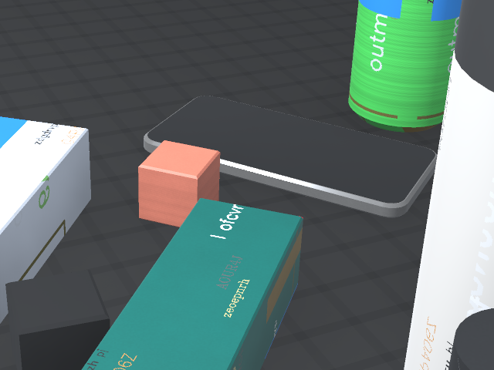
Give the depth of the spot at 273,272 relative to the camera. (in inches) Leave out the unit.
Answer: 14.3
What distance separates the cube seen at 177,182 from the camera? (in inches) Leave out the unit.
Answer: 17.4
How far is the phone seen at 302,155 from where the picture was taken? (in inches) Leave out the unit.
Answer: 20.0
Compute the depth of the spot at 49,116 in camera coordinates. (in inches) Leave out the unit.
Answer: 21.8
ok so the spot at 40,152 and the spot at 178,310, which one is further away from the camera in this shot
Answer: spot at 40,152
